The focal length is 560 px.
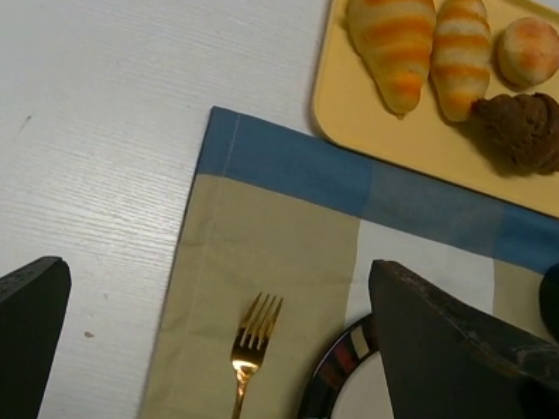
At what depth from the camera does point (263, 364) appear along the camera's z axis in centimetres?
43.2

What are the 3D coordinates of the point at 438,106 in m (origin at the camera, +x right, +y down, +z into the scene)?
(0.150, -0.098, 0.537)

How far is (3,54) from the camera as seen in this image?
0.405m

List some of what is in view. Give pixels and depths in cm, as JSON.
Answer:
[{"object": "small bun", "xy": [530, 52], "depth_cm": 54.3}, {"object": "croissant", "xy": [460, 54], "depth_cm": 51.6}, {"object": "yellow tray", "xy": [417, 140], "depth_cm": 52.0}]

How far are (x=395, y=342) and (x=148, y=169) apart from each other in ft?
1.085

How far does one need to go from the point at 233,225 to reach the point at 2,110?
0.196 m

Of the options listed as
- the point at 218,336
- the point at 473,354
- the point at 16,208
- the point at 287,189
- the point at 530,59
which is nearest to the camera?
the point at 473,354

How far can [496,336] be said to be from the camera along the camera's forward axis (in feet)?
0.308

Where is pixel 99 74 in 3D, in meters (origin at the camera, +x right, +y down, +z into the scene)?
(-0.142, -0.107, 0.428)

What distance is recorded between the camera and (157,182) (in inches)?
16.91

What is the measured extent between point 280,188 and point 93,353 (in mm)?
194

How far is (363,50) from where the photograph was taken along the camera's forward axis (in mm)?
504

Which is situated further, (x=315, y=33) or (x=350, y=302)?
(x=315, y=33)

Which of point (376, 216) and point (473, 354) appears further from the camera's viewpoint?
point (376, 216)

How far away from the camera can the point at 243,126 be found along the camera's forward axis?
46.0 centimetres

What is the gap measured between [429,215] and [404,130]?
8.1 cm

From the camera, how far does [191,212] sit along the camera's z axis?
43.2cm

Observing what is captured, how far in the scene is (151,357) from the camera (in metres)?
0.406
